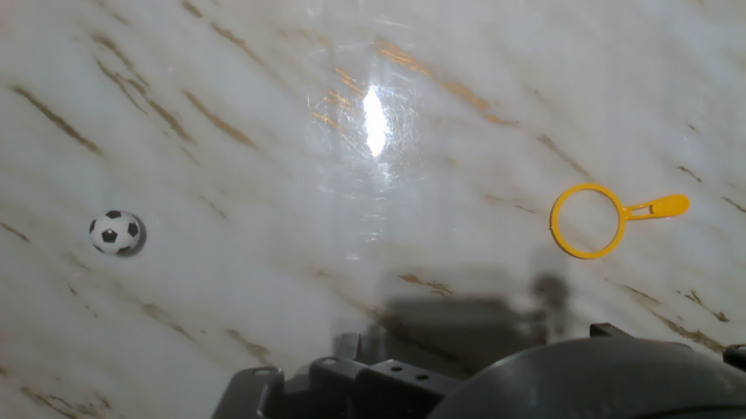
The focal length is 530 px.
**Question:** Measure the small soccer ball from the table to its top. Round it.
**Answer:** 4 centimetres.

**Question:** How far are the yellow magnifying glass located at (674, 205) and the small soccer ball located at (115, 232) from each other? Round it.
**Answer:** 43 centimetres.

